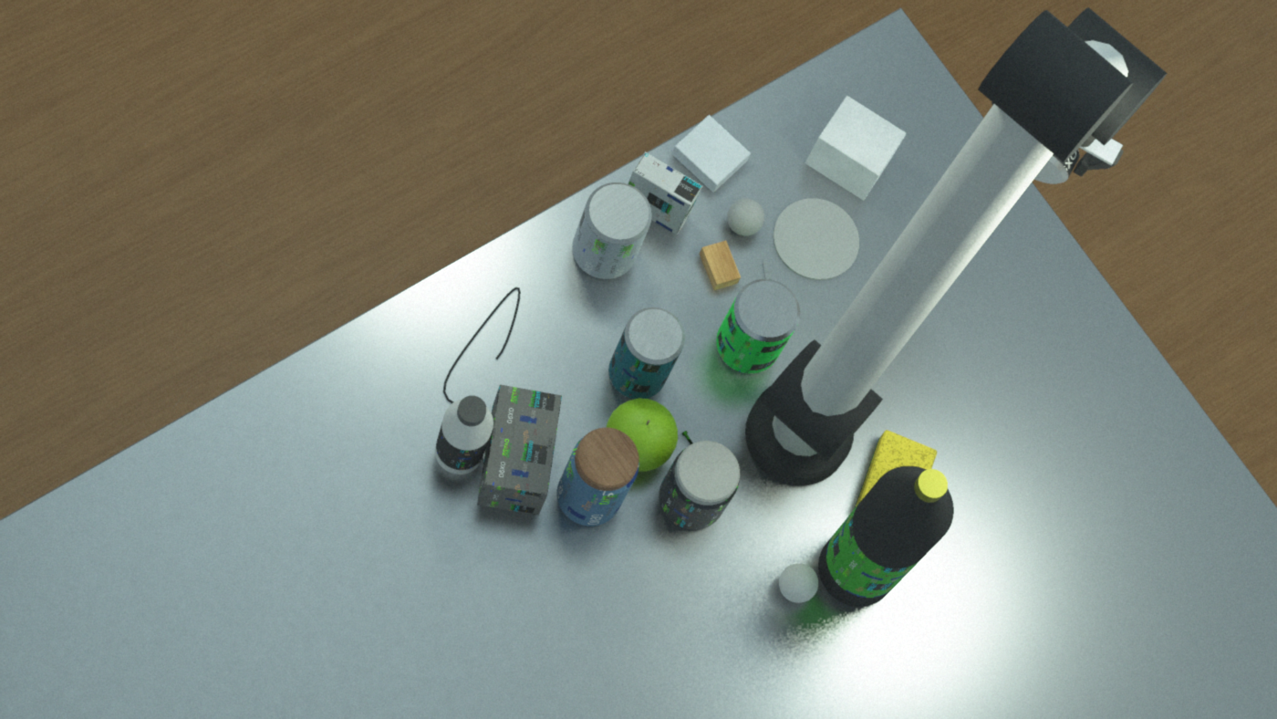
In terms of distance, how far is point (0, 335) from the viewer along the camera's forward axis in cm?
353.2

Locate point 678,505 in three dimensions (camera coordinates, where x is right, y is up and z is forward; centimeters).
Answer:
(4.3, -15.6, 275.5)

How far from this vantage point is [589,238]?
2819 millimetres

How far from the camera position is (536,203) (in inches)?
147.05

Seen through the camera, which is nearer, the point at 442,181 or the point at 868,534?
the point at 868,534

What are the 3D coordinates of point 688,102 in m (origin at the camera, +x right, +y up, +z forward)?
(0.074, 0.384, 3.833)

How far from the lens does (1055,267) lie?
2.997 meters

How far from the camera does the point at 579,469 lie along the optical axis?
2.670m

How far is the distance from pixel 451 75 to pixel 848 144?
39.96 inches

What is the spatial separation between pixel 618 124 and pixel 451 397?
107.2 cm

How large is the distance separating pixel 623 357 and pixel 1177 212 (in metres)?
1.425

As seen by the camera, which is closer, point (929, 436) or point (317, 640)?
point (317, 640)

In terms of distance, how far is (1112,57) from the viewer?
92.03 inches

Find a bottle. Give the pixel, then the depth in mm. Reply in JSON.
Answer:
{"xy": [463, 435], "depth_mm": 2689}

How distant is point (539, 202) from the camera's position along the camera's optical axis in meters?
3.736

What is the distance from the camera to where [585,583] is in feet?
9.086

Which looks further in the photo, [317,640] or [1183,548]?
[1183,548]

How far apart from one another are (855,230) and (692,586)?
0.475m

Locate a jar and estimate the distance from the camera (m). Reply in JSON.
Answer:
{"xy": [700, 484], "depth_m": 2.723}
